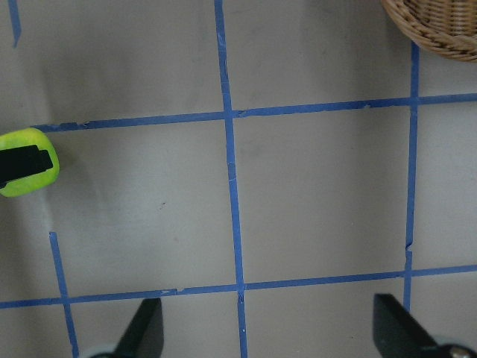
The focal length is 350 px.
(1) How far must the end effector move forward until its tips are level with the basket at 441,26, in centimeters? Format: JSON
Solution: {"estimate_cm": 27.9}
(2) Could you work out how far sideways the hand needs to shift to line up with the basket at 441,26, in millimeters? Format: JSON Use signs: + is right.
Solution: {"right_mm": 229}
